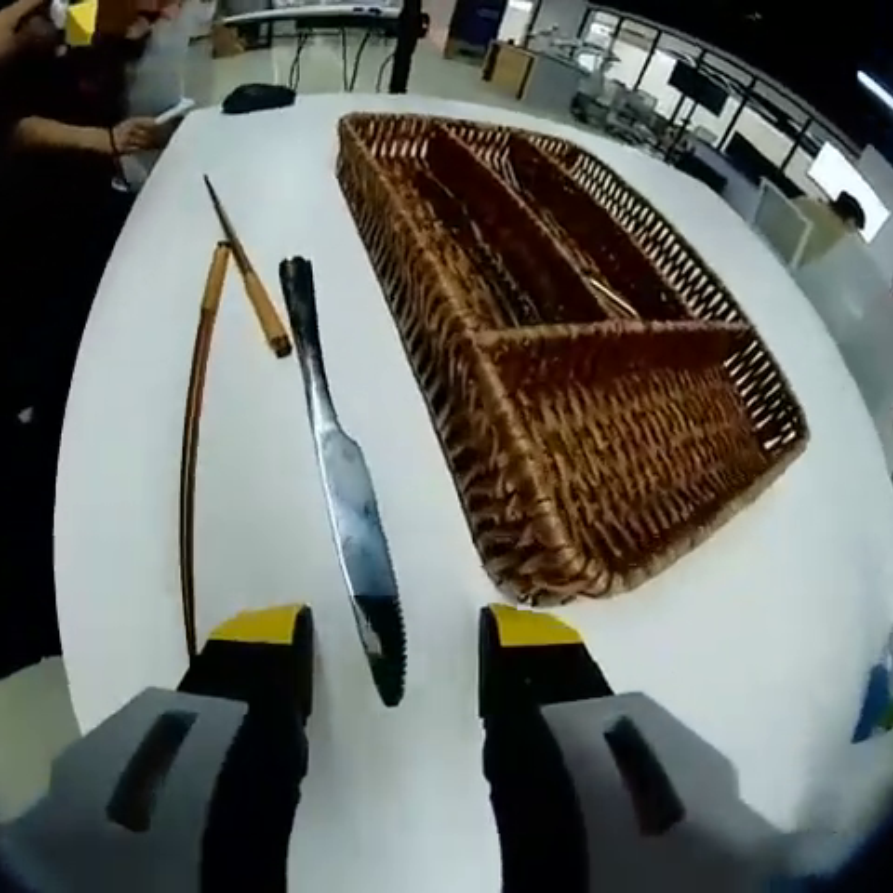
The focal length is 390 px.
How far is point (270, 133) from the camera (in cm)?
32.0
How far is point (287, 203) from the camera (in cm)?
24.8
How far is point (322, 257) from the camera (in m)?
0.22
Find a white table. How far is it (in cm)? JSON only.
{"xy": [250, 531], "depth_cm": 14.6}
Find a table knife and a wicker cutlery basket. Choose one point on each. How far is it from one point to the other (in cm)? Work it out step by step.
Table knife: at (346, 488), depth ≈ 15.9 cm
Wicker cutlery basket: at (648, 400), depth ≈ 19.3 cm
Offset in the image plane ≈ 17.3 cm
Depth offset = 19.3 - 15.9 = 3.4 cm
Straight-line distance = √(offset in the image plane² + depth offset²) = √(17.3² + 3.4²) = 17.6 cm
